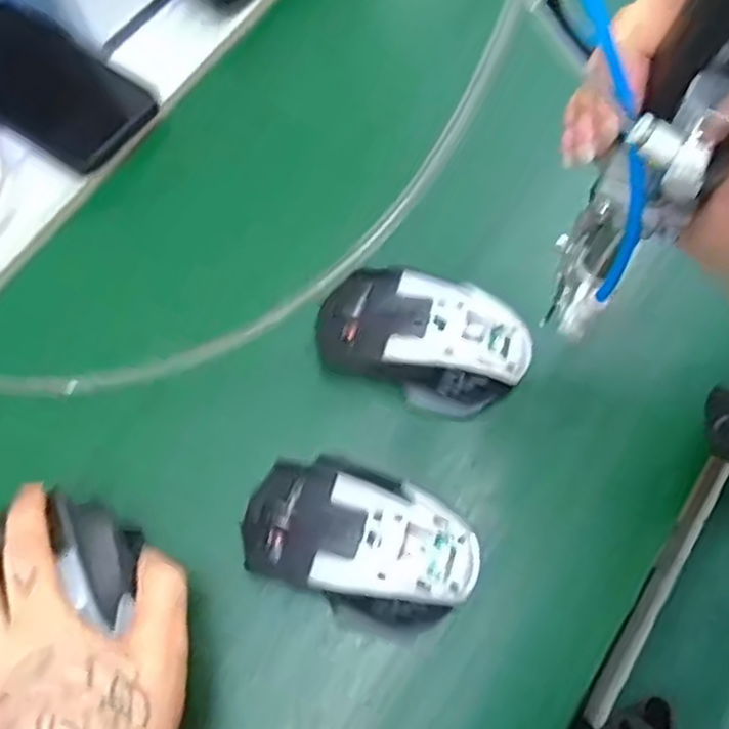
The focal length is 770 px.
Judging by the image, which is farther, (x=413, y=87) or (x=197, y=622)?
(x=413, y=87)

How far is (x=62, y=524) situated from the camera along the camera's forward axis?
0.35m

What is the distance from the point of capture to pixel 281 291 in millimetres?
659

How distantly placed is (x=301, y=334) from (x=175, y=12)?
0.26 m

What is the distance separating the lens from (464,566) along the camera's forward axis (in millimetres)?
380

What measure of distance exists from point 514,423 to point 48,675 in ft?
0.88

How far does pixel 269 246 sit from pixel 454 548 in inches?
13.82

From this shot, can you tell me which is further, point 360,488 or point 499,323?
point 499,323

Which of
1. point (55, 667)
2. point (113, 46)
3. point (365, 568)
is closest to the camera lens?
point (55, 667)

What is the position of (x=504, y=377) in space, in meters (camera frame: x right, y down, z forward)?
(0.076, 0.007, 0.416)

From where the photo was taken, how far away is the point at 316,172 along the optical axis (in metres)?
0.63

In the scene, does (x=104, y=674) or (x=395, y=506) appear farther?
(x=395, y=506)

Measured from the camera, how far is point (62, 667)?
0.30 metres

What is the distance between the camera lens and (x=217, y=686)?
38.0 cm

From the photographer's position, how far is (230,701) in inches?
14.83

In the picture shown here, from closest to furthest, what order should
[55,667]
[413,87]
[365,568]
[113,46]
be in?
[55,667]
[365,568]
[113,46]
[413,87]

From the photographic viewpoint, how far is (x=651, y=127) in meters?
0.20

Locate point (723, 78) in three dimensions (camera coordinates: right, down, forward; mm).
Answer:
(99, -79, 211)

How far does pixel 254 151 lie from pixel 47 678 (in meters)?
0.44

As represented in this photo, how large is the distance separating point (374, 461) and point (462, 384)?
6.6cm

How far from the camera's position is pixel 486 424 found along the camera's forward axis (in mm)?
440

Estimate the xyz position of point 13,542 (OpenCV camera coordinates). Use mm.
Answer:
(-152, 77, 332)

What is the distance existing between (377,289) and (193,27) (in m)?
0.26
